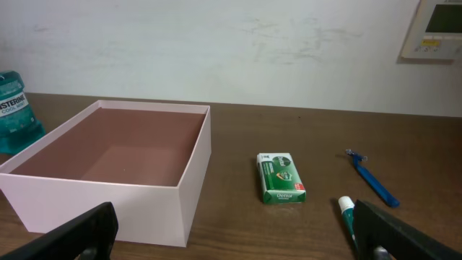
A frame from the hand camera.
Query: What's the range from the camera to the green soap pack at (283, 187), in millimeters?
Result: 315
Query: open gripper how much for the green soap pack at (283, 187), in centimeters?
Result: 5.6
